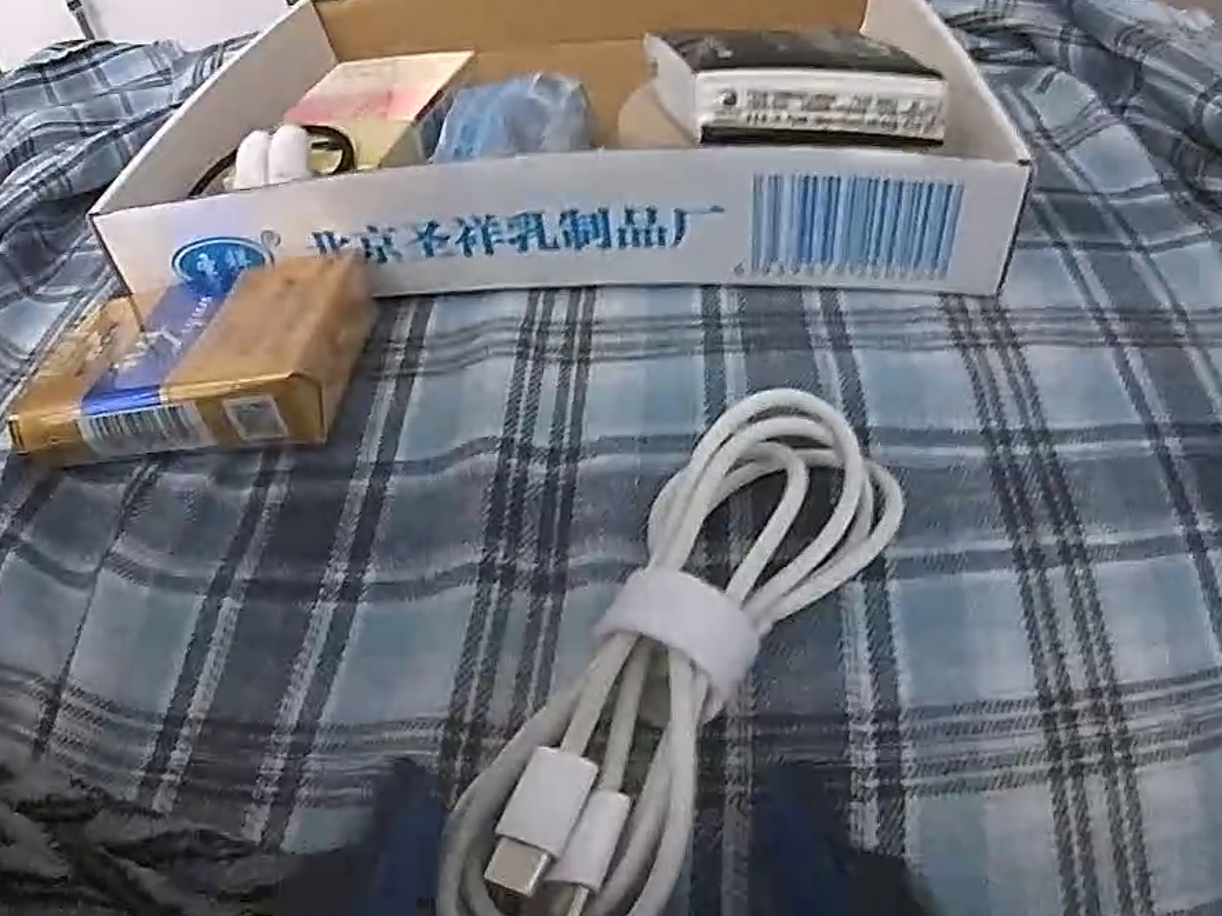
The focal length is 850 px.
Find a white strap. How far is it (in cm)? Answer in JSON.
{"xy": [677, 631], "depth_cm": 12.4}
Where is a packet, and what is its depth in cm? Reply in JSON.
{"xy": [195, 366], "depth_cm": 16.8}
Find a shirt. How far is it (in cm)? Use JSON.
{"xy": [1077, 497], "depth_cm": 15.3}
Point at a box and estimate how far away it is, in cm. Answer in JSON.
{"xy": [567, 242], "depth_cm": 19.0}
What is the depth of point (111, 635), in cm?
15.4
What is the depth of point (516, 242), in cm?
19.0
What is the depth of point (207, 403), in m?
0.17
